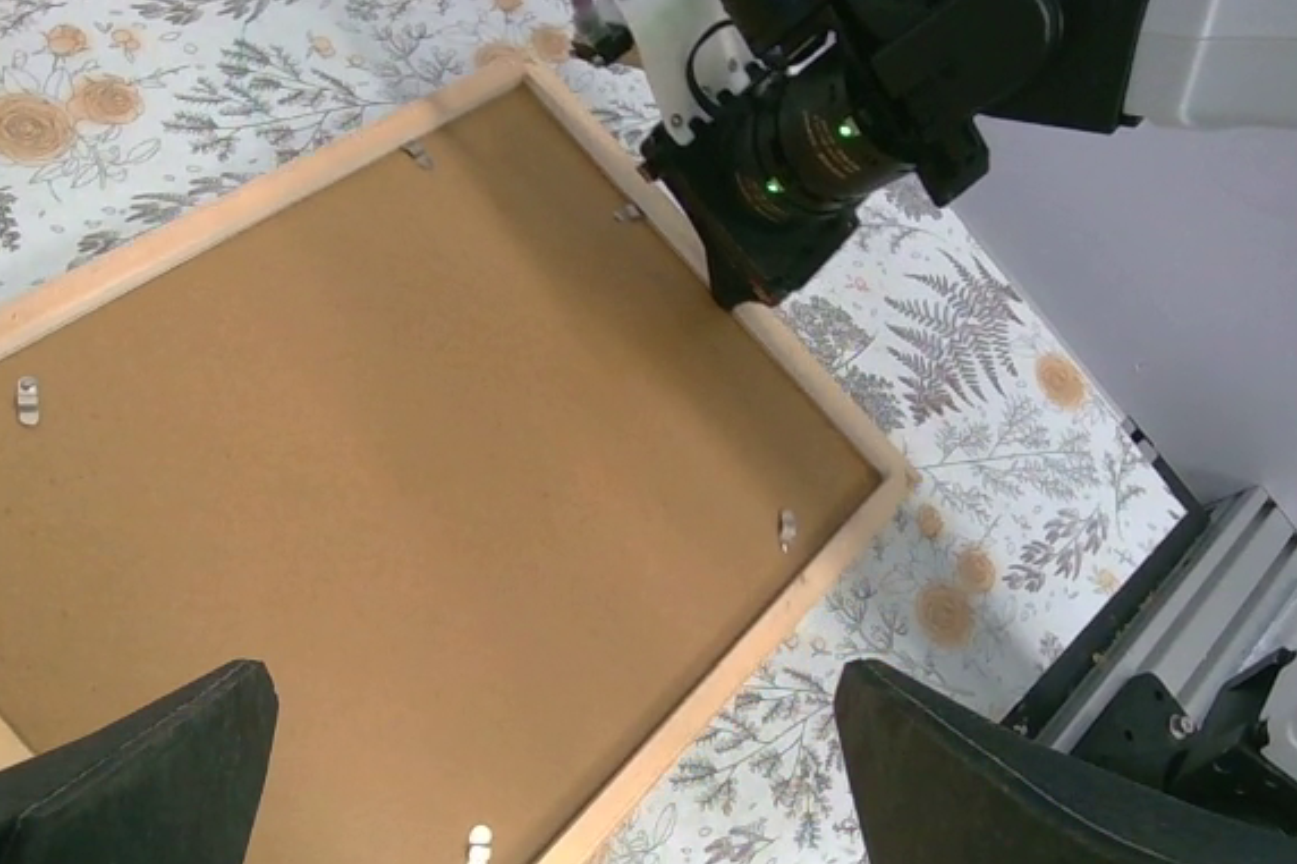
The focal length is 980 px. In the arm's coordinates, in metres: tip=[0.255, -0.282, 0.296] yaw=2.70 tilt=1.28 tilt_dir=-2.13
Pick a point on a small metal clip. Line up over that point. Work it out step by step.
Small metal clip: pixel (26, 384)
Spot straight below the gripper: (318, 840)
Gap right in the image ≈ -0.139 m
Gap up in the image ≈ 0.180 m
Image right, in the arm's axes = (cos(yaw), sin(yaw)) = (cos(2.70), sin(2.70)) = (-0.904, 0.427)
Image up, in the arm's axes = (-sin(yaw), cos(yaw)) = (-0.427, -0.904)
Move = gap right · image right + gap up · image up = -0.139 · (-0.904, 0.427) + 0.180 · (-0.427, -0.904) = (0.049, -0.222) m
Target = tip + move = (0.255, -0.282) + (0.049, -0.222) = (0.304, -0.504) m
Distance to move = √(0.049² + (-0.222)²) = 0.227 m
Lined up to begin with (within 0.02 m)? 0.227 ≥ 0.02, so no
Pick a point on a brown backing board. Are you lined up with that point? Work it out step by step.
Brown backing board: pixel (418, 456)
Spot straight below the gripper: (318, 840)
Gap right in the image ≈ 0.029 m
Gap up in the image ≈ 0.175 m
Image right, in the arm's axes = (cos(yaw), sin(yaw)) = (cos(2.70), sin(2.70)) = (-0.904, 0.427)
Image up, in the arm's axes = (-sin(yaw), cos(yaw)) = (-0.427, -0.904)
Move = gap right · image right + gap up · image up = 0.029 · (-0.904, 0.427) + 0.175 · (-0.427, -0.904) = (-0.101, -0.146) m
Target = tip + move = (0.255, -0.282) + (-0.101, -0.146) = (0.154, -0.428) m
Distance to move = √((-0.101)² + (-0.146)²) = 0.178 m
Lined up (within 0.02 m)? 0.178 ≥ 0.02, so no
